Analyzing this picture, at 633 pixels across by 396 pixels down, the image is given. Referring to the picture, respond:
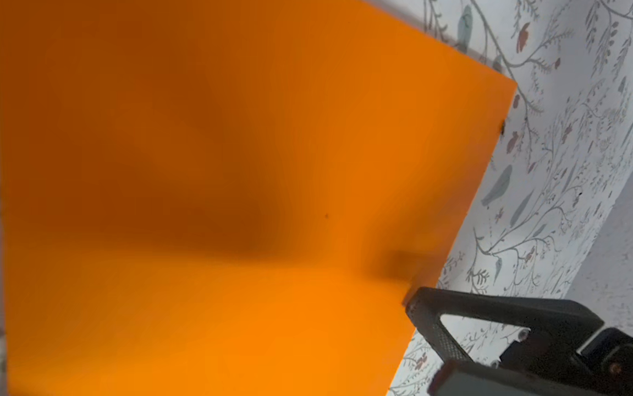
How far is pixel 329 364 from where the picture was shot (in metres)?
0.163

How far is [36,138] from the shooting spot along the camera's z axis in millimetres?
60

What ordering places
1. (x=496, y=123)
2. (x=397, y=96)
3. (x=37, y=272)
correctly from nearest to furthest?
(x=37, y=272) < (x=397, y=96) < (x=496, y=123)

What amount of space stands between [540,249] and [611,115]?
4.67 inches

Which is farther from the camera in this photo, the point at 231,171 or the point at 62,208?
the point at 231,171

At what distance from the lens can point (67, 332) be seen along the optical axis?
0.072 metres

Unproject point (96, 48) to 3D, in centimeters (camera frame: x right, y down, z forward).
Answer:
(-4.1, -2.6, 6.5)

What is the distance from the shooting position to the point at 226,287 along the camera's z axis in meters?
0.104

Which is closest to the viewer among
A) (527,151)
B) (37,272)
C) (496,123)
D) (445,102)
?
(37,272)

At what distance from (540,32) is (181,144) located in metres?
0.196

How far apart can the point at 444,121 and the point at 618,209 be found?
2.000 ft

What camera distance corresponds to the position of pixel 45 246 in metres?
0.065

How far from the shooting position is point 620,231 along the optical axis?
634 mm

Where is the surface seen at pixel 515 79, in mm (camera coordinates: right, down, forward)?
(93, -52, 208)

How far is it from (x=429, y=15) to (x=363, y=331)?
0.400ft

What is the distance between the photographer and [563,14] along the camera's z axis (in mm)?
225

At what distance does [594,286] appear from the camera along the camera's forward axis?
637 mm

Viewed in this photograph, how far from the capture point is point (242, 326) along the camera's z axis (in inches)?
4.47

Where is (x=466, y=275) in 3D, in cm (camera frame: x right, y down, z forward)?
(9.4, 4.9, 26.0)

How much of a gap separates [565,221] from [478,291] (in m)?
0.183

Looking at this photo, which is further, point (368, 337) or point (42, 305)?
point (368, 337)

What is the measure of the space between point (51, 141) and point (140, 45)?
2.4 centimetres
